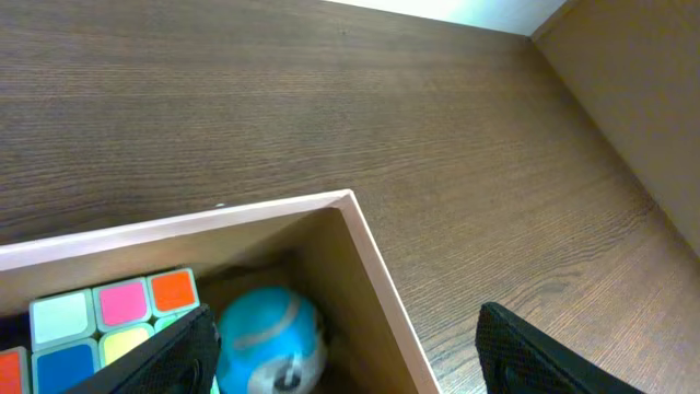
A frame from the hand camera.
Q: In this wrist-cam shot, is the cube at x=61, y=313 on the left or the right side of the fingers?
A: Left.
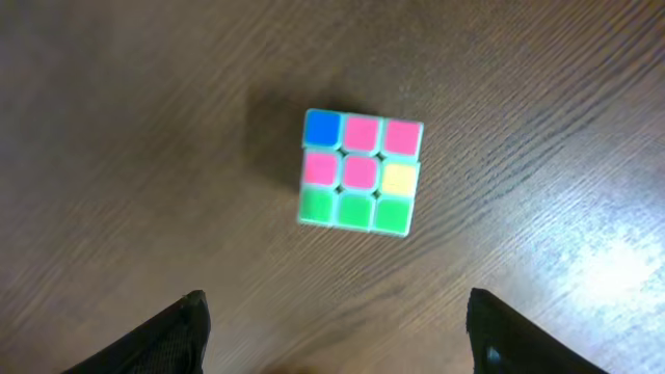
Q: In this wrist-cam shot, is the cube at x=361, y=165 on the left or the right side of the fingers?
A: Right.
